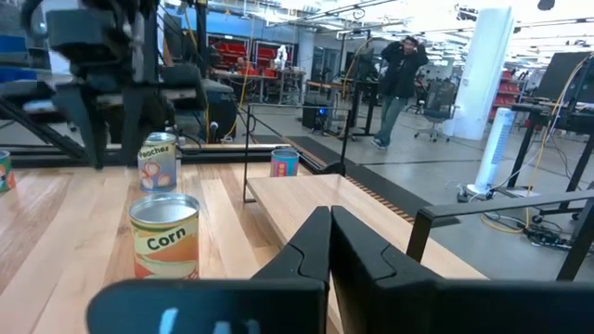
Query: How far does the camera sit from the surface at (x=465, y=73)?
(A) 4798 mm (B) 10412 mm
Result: (A)
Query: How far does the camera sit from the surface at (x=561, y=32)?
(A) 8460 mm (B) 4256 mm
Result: (B)
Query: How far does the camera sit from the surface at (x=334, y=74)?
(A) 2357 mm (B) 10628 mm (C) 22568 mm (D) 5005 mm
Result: (D)
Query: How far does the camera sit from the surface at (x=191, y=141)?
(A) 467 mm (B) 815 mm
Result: (B)
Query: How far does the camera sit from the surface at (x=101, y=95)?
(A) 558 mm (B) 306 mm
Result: (B)
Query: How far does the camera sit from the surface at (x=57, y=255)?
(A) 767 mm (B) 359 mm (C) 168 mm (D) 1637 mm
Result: (B)
